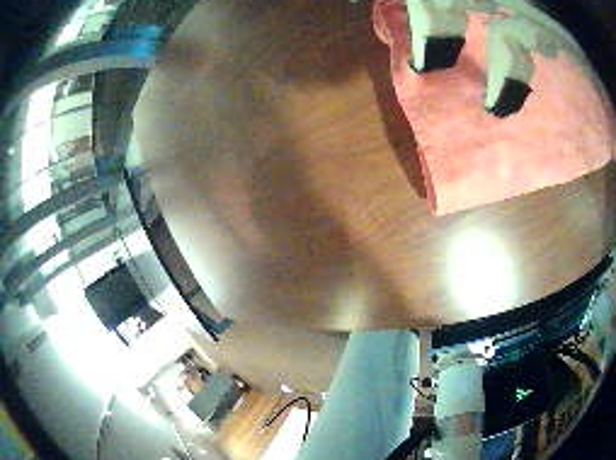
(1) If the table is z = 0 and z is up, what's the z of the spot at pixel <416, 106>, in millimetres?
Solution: roughly 30 millimeters
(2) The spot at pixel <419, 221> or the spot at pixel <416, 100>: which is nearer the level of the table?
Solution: the spot at pixel <419, 221>
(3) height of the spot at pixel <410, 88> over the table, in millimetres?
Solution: roughly 24 millimeters
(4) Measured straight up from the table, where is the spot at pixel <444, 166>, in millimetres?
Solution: roughly 43 millimeters
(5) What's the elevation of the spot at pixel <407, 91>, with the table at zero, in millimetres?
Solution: roughly 25 millimeters
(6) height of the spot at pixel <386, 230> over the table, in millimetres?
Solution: roughly 0 millimeters
